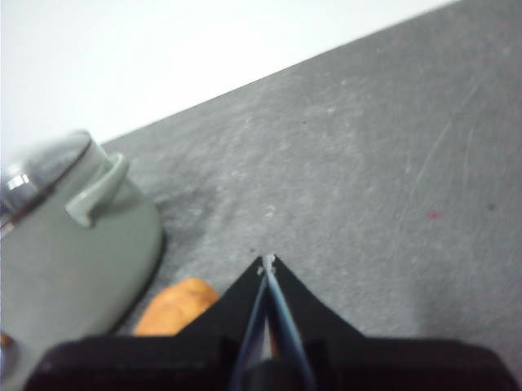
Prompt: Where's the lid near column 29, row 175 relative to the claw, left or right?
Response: Confirmed: left.

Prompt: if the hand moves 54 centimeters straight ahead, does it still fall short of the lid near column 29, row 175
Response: no

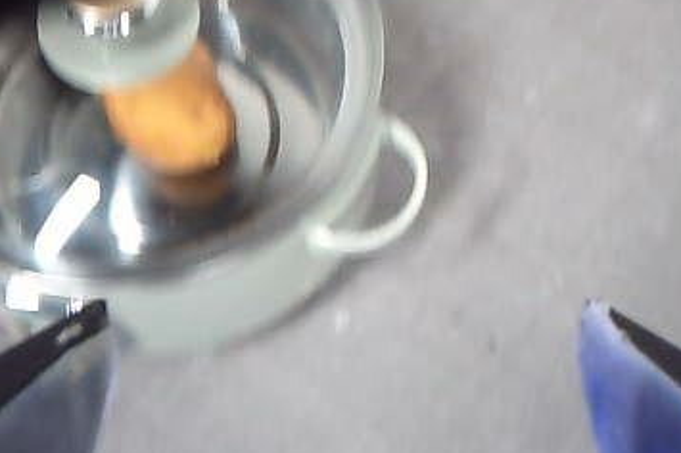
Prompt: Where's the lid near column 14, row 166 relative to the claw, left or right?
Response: Confirmed: left.

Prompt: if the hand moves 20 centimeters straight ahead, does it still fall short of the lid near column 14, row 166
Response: yes

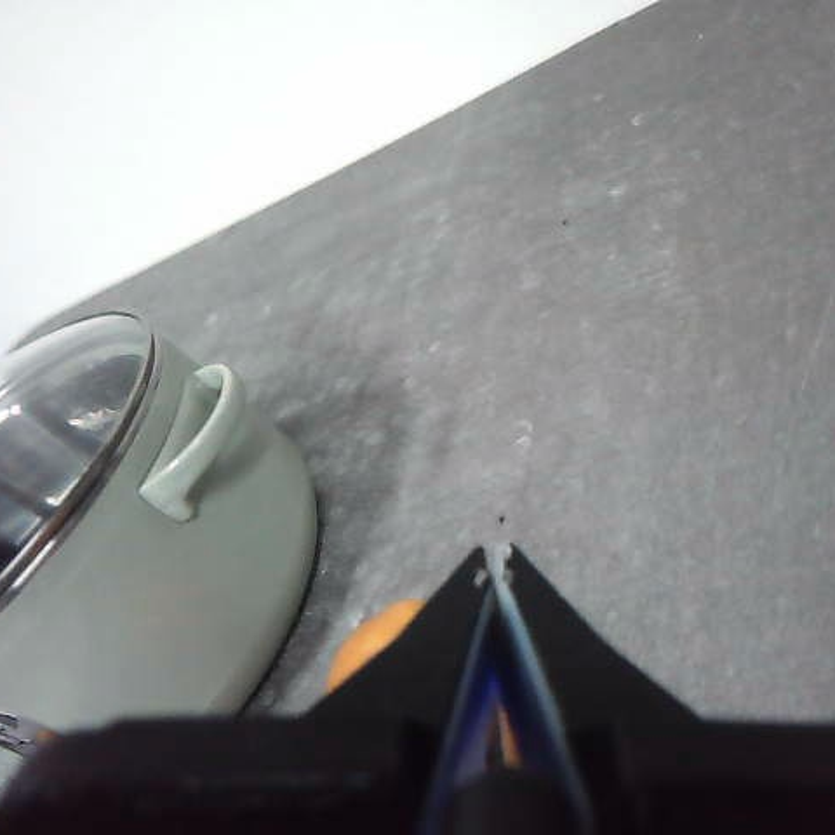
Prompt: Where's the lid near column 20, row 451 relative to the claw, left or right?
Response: Confirmed: left.

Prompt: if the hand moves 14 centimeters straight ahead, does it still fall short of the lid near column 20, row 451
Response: yes

